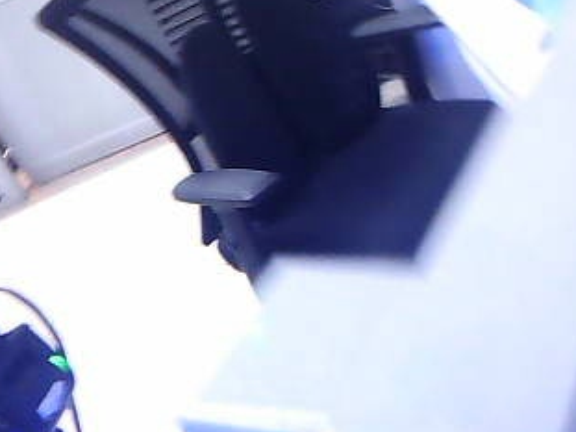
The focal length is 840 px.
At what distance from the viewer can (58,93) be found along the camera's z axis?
3537mm

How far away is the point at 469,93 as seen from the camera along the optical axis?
1584 millimetres

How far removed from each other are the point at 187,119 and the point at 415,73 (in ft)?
1.557

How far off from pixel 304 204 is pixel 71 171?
240.8 centimetres

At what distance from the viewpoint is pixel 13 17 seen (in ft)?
11.077

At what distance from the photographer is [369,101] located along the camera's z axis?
167.7 centimetres

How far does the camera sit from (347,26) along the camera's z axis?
1.717 meters

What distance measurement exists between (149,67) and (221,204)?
1.230ft

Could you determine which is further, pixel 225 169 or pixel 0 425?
pixel 225 169

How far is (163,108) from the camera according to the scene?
153.2 centimetres

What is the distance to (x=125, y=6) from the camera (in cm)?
158.2

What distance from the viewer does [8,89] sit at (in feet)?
11.577

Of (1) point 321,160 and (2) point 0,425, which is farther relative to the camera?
(1) point 321,160

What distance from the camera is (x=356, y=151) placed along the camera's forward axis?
1.606 metres

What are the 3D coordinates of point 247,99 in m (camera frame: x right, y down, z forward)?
(-0.078, -0.222, 1.591)

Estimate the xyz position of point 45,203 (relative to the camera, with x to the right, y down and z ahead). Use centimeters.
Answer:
(-104.5, -5.9, 368.6)

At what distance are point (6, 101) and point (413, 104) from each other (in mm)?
2372

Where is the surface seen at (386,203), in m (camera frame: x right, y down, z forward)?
(0.163, -0.022, 1.398)

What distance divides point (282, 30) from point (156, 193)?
1666 millimetres

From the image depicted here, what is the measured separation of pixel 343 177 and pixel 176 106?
0.335 metres
